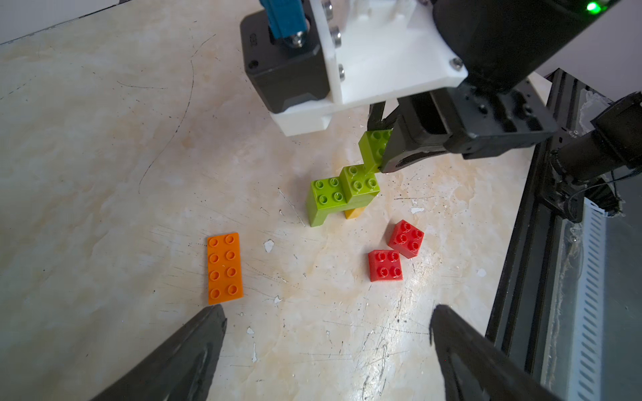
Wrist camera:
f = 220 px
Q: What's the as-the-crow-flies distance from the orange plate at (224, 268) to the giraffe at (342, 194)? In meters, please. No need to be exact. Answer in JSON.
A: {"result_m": 0.14}
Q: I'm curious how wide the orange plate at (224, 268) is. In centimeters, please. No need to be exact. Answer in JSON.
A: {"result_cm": 3}
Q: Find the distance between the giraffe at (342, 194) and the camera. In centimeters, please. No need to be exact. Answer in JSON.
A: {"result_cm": 24}
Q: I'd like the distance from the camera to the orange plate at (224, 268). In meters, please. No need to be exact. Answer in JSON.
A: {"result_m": 0.23}
